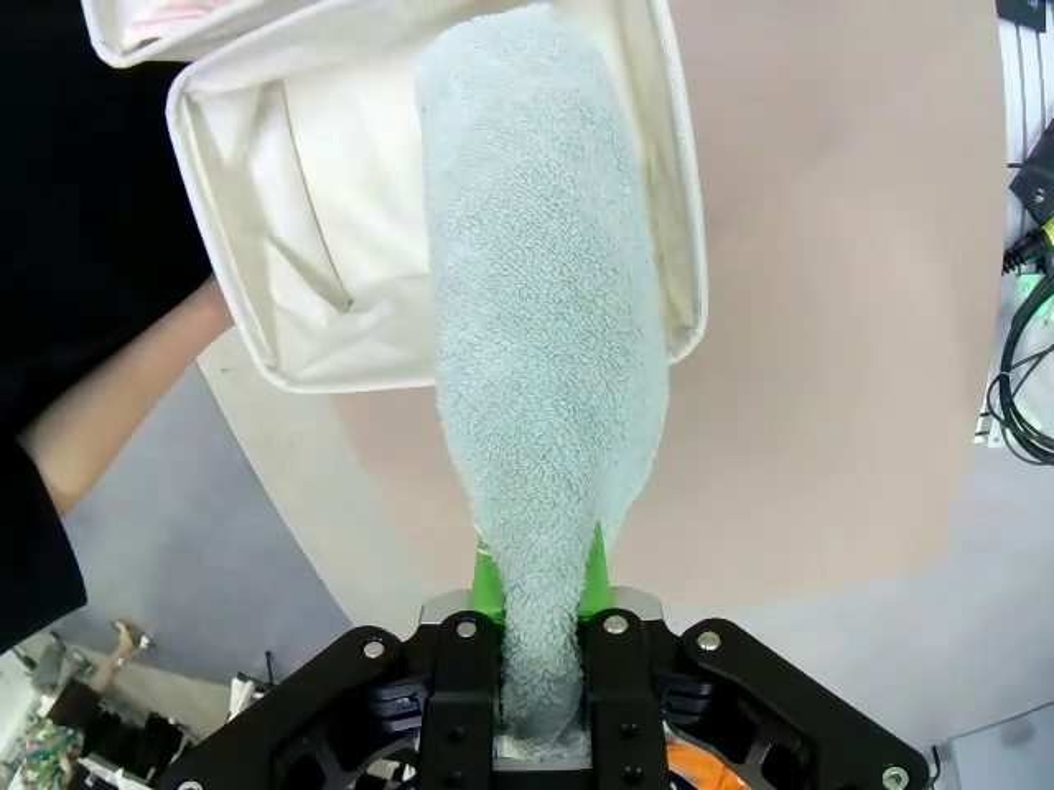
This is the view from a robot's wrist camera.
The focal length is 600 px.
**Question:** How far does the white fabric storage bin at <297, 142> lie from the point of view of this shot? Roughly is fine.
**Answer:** 0.39m

